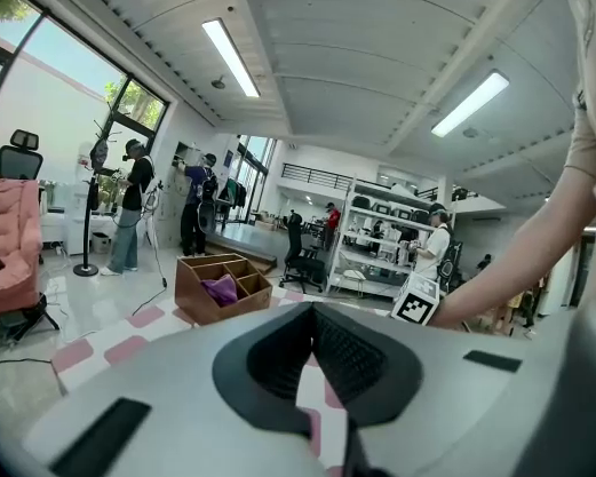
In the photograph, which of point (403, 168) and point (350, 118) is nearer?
point (350, 118)

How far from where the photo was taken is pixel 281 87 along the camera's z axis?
1888 mm

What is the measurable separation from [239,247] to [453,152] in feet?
14.641

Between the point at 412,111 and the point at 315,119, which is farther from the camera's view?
the point at 315,119

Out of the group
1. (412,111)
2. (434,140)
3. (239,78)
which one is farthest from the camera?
(434,140)

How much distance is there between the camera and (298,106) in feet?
7.915

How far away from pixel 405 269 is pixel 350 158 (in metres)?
3.157

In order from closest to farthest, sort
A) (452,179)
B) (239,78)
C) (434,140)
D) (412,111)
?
(239,78), (412,111), (434,140), (452,179)

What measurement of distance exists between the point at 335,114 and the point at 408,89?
1264mm

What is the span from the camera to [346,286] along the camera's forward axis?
2.877 m

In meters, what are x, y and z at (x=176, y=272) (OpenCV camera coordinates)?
(-0.280, 0.084, 0.361)

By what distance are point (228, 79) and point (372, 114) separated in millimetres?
2336

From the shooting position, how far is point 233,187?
4.574 metres

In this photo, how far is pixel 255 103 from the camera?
253.4cm

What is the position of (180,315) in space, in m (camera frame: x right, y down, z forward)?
(-0.265, 0.177, 0.342)

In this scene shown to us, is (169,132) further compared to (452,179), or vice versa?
(452,179)

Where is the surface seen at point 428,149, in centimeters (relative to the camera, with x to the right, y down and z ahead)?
(241.2, -161.5, 243.7)

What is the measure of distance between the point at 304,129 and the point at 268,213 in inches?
105.84

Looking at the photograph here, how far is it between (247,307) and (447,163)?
4207 millimetres

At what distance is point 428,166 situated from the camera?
2788 millimetres

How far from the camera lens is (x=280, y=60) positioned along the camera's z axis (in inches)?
57.98

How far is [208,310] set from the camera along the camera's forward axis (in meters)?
0.320

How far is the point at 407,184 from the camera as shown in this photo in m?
4.013
